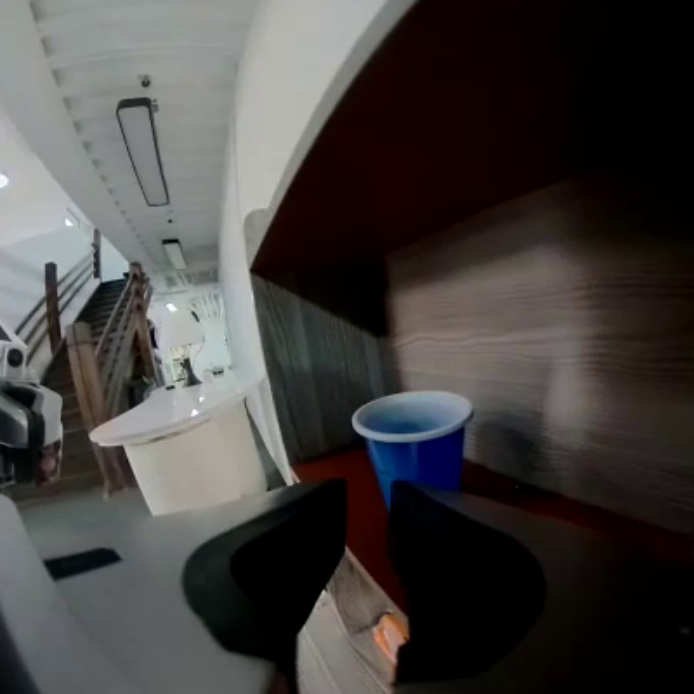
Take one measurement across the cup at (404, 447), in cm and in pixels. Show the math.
Actual size ~ 5.9 cm
Edge pixels: (369, 458), (465, 429)
Size in the image = sqrt((465 - 369)**2 + (458 - 429)**2) = 100 px
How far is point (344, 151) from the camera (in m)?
0.085
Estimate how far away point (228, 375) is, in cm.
130.6
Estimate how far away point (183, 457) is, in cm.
59.4
